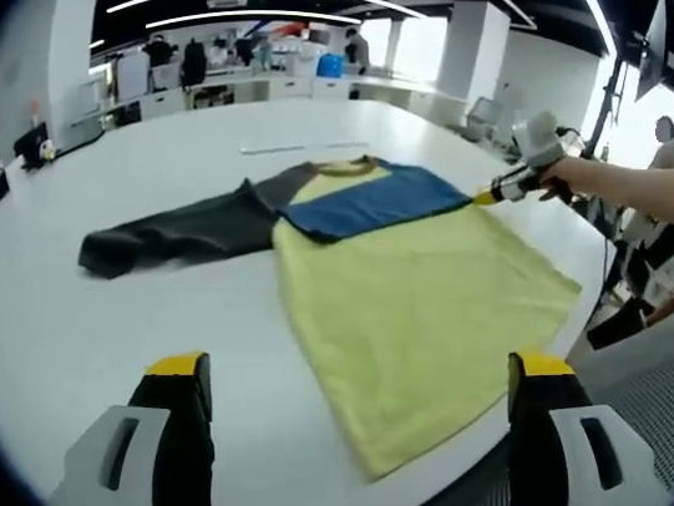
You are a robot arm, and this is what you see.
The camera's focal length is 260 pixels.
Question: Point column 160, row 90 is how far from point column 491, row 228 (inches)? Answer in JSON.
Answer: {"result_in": 99.2}

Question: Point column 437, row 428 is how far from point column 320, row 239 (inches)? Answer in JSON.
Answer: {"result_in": 8.7}

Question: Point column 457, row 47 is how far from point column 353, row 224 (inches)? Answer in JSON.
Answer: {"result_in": 189.1}

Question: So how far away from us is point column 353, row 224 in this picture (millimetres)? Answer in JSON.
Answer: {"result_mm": 317}

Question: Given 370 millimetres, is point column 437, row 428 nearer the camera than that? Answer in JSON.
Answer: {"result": true}

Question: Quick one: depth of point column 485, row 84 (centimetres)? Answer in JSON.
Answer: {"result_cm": 325.5}

